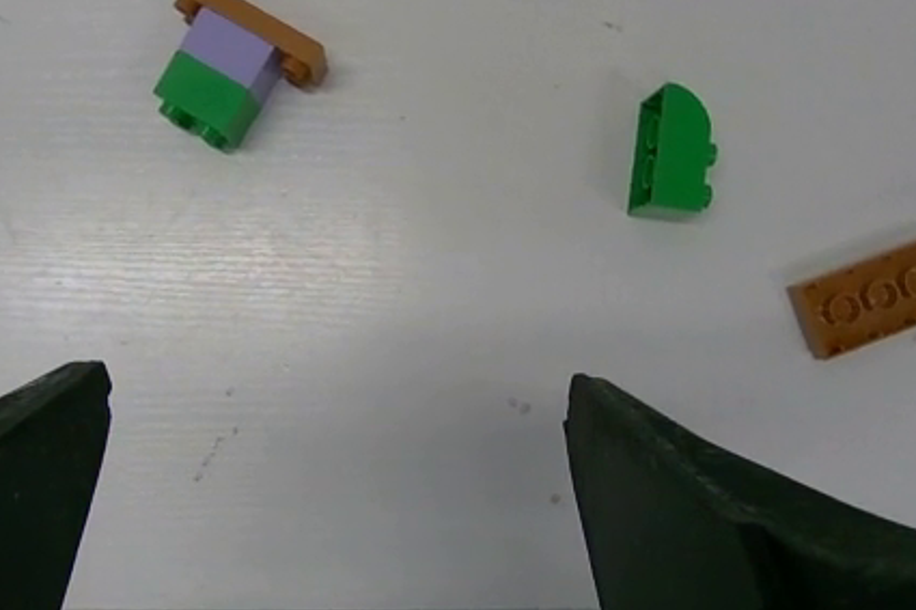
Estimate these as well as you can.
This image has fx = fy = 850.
Input: Because of the green lego seen at x=675, y=151, which side of the frame is the safe lane, left or right?
Output: left
Input: Which appears later when sweeping across the photo from left to right, the purple lego seen at x=220, y=44 or the green lego seen at x=675, y=151?
Output: the green lego
Input: If the purple lego seen at x=220, y=44 were pushed directly toward the centre of the photo, which way would it move in the image, left or right?
Output: right
